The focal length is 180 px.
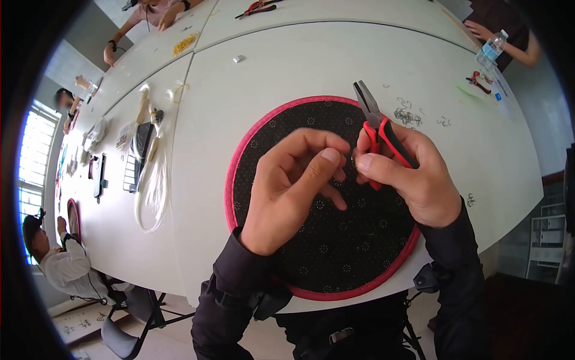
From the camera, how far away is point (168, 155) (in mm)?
287

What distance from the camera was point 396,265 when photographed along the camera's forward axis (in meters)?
0.219

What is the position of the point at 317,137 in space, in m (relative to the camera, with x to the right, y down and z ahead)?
(0.016, -0.047, 0.161)

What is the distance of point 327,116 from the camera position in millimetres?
261

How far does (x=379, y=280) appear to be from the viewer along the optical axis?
21.8 centimetres

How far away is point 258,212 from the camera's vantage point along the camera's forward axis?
15.4 centimetres

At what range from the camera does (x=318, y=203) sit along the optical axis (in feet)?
0.799

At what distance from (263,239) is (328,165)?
8.5 cm

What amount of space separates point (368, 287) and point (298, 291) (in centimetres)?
9.8

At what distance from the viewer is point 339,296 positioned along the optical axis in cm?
21.9

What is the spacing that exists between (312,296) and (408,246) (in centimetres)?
15.4

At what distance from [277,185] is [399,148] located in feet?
0.364

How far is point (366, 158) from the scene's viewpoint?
151 mm

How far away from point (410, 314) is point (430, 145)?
1835 mm

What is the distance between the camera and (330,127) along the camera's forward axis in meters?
0.258

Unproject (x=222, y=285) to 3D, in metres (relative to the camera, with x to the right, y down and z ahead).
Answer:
(-0.084, 0.105, 0.167)

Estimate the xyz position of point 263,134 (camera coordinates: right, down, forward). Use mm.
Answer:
(-54, -83, 262)
